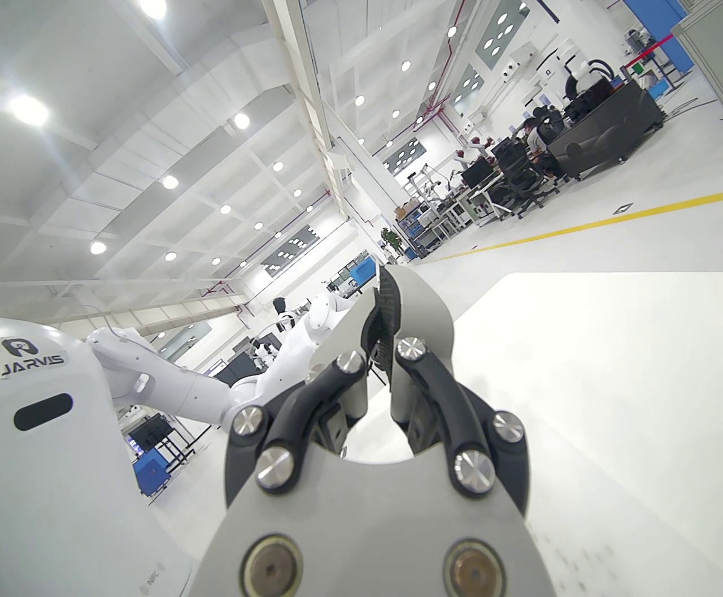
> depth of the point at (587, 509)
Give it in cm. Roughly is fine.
Around 21 cm.
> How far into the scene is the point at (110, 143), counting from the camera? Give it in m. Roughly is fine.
Roughly 2.66 m from the viewpoint.
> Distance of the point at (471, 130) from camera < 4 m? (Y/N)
N.
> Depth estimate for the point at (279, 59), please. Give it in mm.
Roughly 3107 mm from the viewpoint.
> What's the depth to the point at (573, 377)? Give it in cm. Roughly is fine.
About 34 cm.
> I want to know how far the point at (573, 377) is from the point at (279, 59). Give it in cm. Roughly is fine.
Estimated: 418 cm.
